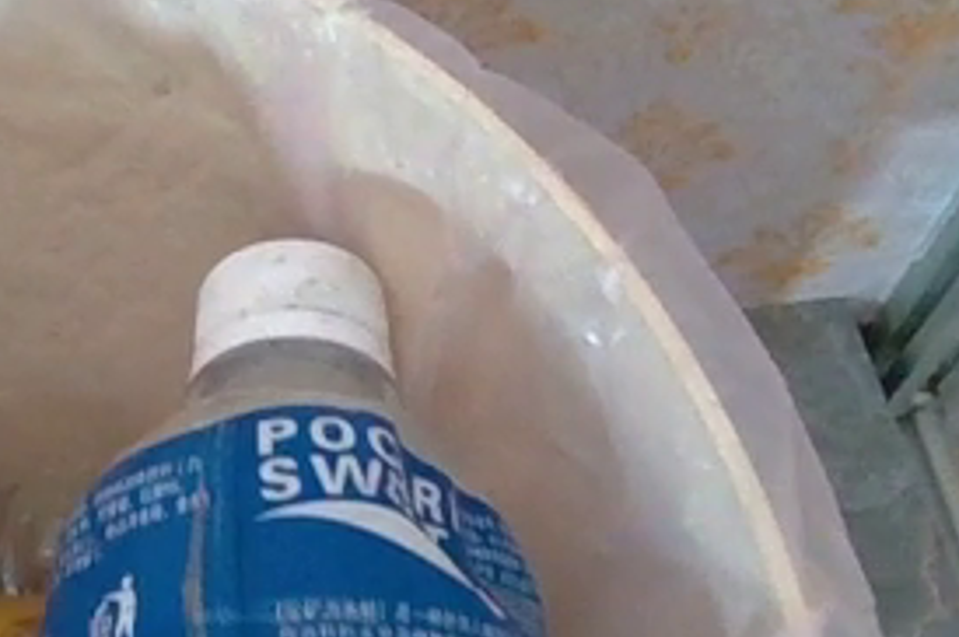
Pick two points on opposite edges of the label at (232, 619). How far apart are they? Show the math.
Actual span ≈ 6.2 cm
Endpoints: (44, 632), (537, 599)
Apparent span = sqrt((537 - 44)^2 + (632 - 599)^2) = 494 px
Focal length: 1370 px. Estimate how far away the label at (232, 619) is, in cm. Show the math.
Distance from the camera = focal length * actual span / apparent span = 1370 * 6.2 / 494 = 17.2 cm
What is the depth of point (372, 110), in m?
0.184
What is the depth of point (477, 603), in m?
0.165
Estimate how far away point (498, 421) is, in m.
0.198
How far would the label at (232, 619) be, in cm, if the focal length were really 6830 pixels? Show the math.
Distance from the camera = focal length * actual span / apparent span = 6830 * 6.2 / 494 = 85.7 cm
